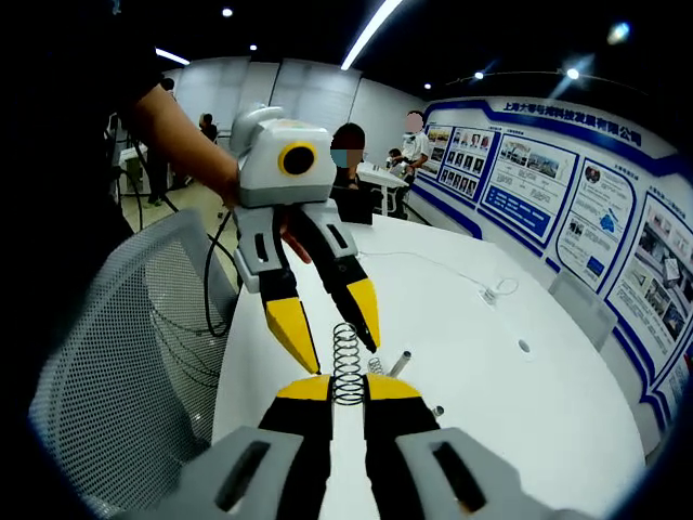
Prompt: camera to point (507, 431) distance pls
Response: In camera coordinates, point (507, 431) has a depth of 21.6 cm.

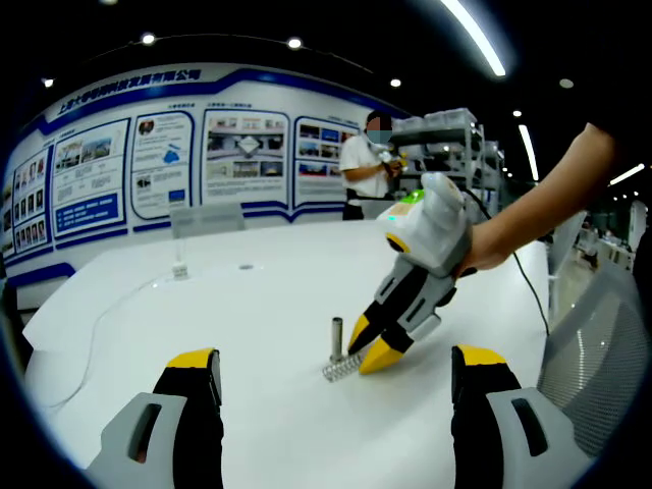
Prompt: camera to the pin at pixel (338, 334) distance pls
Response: In camera coordinates, the pin at pixel (338, 334) has a depth of 21.3 cm.

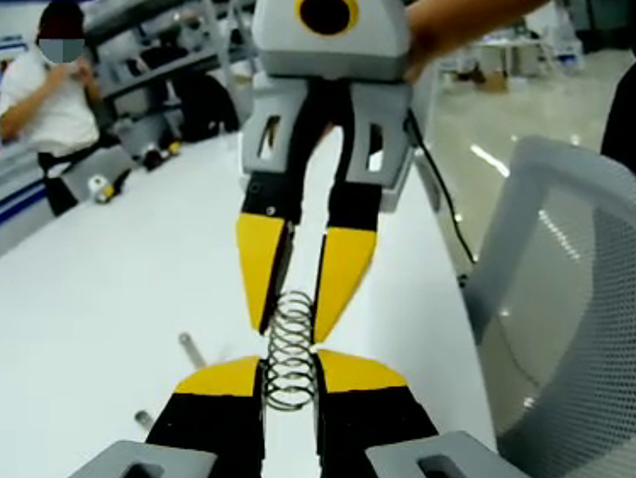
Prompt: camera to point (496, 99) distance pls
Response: In camera coordinates, point (496, 99) has a depth of 379.5 cm.

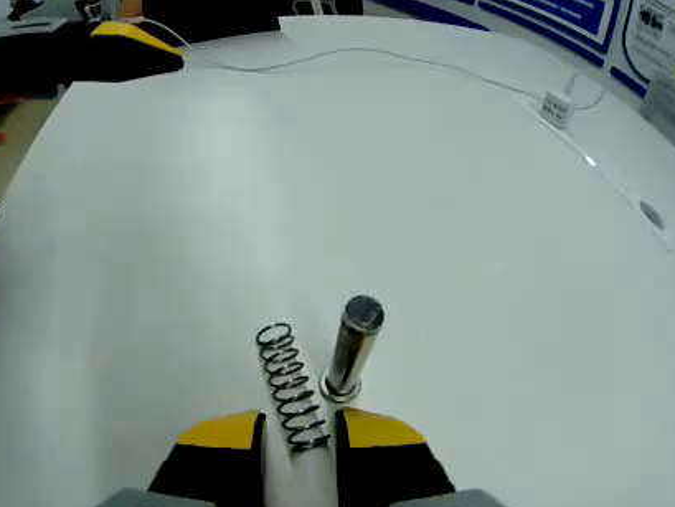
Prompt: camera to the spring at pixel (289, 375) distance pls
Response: In camera coordinates, the spring at pixel (289, 375) has a depth of 13.3 cm.

